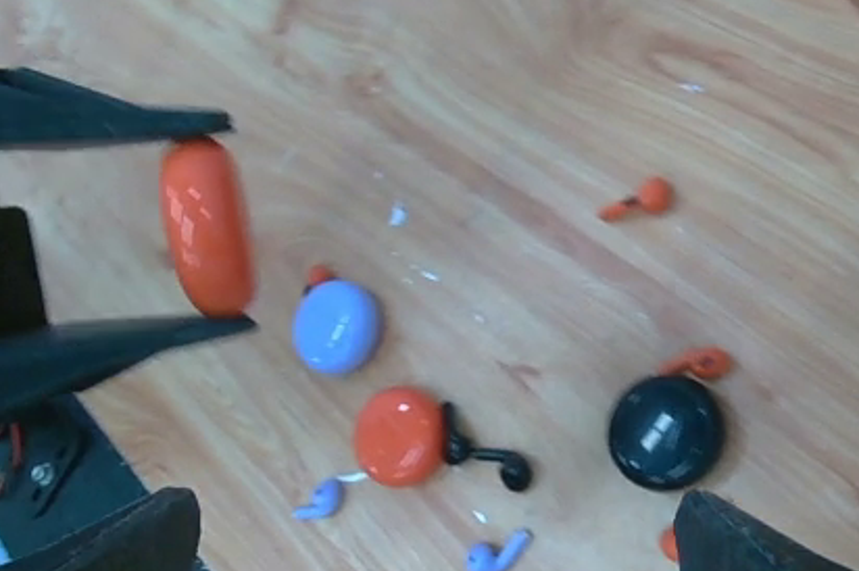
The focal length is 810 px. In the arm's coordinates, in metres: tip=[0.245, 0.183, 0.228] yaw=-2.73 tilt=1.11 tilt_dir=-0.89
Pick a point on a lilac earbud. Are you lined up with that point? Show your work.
Lilac earbud: pixel (486, 561)
Where the gripper would land, going straight down: (694, 532)
Gap right in the image ≈ -0.093 m
Gap up in the image ≈ -0.012 m
Image right, in the arm's axes = (cos(yaw), sin(yaw)) = (cos(-2.73), sin(-2.73)) = (-0.916, -0.400)
Image up, in the arm's axes = (-sin(yaw), cos(yaw)) = (0.400, -0.916)
Move = gap right × image right + gap up × image up = -0.093 × (-0.916, -0.400) + (-0.012) × (0.400, -0.916) = (0.080, 0.048) m
Goal = tip + move = (0.245, 0.183) + (0.080, 0.048) = (0.325, 0.231) m
Length of the move = √(0.080² + 0.048²) = 0.093 m
Lined up (within 0.02 m)? 0.093 ≥ 0.02, so no
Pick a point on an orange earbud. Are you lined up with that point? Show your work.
Orange earbud: pixel (653, 196)
Where the gripper would land, going straight down: (694, 532)
Gap right in the image ≈ -0.008 m
Gap up in the image ≈ 0.145 m
Image right, in the arm's axes = (cos(yaw), sin(yaw)) = (cos(-2.73), sin(-2.73)) = (-0.916, -0.400)
Image up, in the arm's axes = (-sin(yaw), cos(yaw)) = (0.400, -0.916)
Move = gap right × image right + gap up × image up = -0.008 × (-0.916, -0.400) + 0.145 × (0.400, -0.916) = (0.065, -0.130) m
Goal = tip + move = (0.245, 0.183) + (0.065, -0.130) = (0.310, 0.053) m
Length of the move = √(0.065² + (-0.130)²) = 0.145 m
Lined up (within 0.02 m)? 0.145 ≥ 0.02, so no
